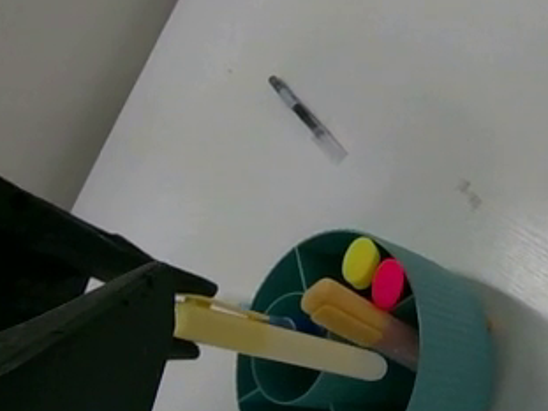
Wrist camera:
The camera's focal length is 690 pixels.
The spot at pixel [291, 219] sits sixty centimetres from the camera.
Measured from the camera, the spot at pixel [508, 364] is forty-one centimetres away.
From the camera's viewpoint, the closer of the spot at pixel [543, 179] and the spot at pixel [333, 85] is the spot at pixel [543, 179].
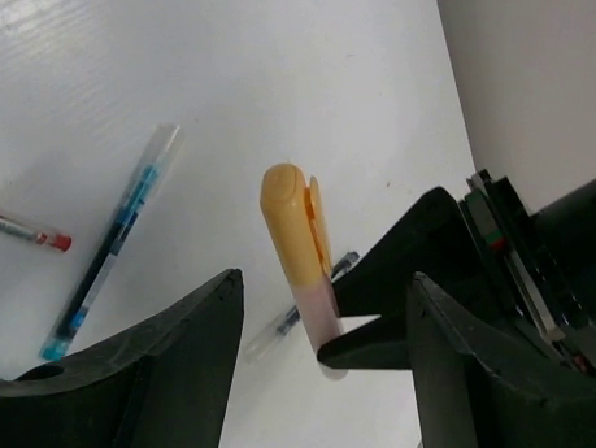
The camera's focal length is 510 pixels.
The spot at pixel [449, 270] sits twenty-one centimetres from the camera.
Measured from the camera, the spot at pixel [294, 205] is sixteen centimetres away.
From the camera's viewpoint, the closer of the spot at pixel [186, 188] and the spot at pixel [581, 46] is the spot at pixel [186, 188].
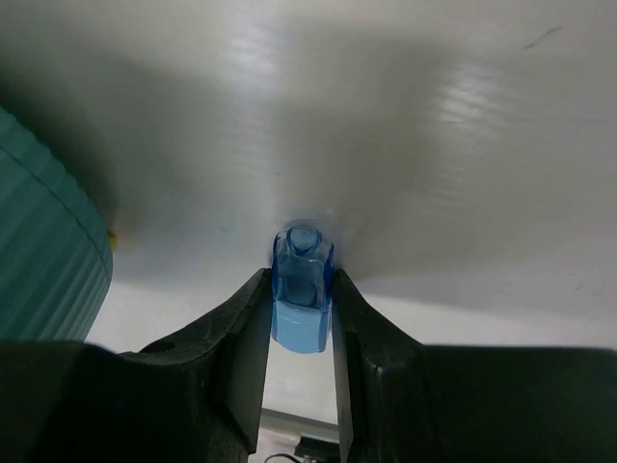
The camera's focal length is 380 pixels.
The spot at pixel [171, 157] sits eleven centimetres from the camera.
Measured from the camera, the spot at pixel [264, 20] is eight centimetres away.
From the camera's viewpoint, the closer of the spot at pixel [139, 226] and the spot at pixel [280, 163] is the spot at pixel [280, 163].
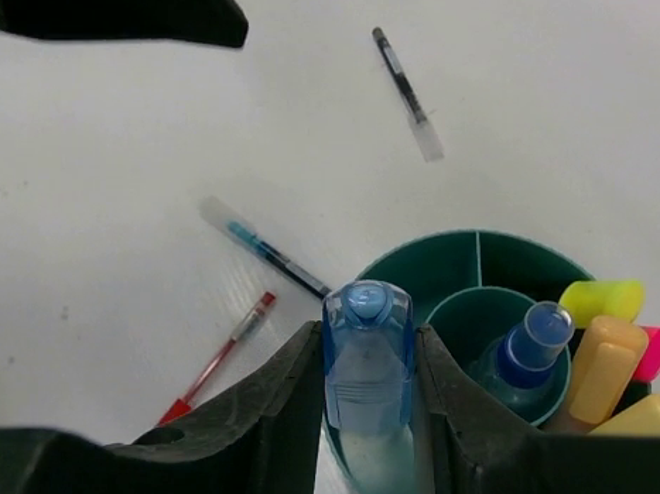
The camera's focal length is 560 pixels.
The spot at pixel [339, 257] sits thirty-eight centimetres from the camera.
Measured from the camera, the spot at pixel [397, 244] is thirty-eight centimetres away.
From the camera's viewpoint, the closer of the spot at pixel [184, 122] and the spot at pixel [438, 394] is the spot at pixel [438, 394].
